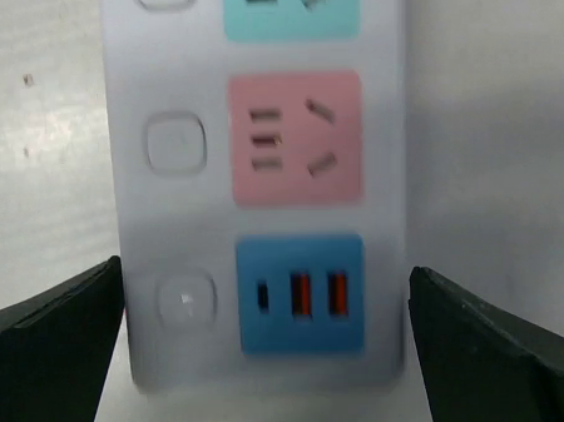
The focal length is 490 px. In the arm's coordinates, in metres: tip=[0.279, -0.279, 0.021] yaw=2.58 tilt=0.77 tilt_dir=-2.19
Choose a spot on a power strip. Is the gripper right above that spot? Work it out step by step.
Power strip: pixel (253, 25)
Where the gripper would land: (266, 275)
Error right in the image ≈ -0.004 m
Error up in the image ≈ 0.068 m
Image right, in the arm's axes = (cos(yaw), sin(yaw)) = (cos(2.58), sin(2.58)) = (-0.846, 0.533)
Image up, in the arm's axes = (-sin(yaw), cos(yaw)) = (-0.533, -0.846)
Move = error right × image right + error up × image up = -0.004 × (-0.846, 0.533) + 0.068 × (-0.533, -0.846) = (-0.033, -0.060) m
Target = tip + move = (0.279, -0.279) + (-0.033, -0.060) = (0.246, -0.339) m
Distance to move = √((-0.033)² + (-0.060)²) = 0.068 m
Lined up (within 0.02 m)? 0.068 ≥ 0.02, so no
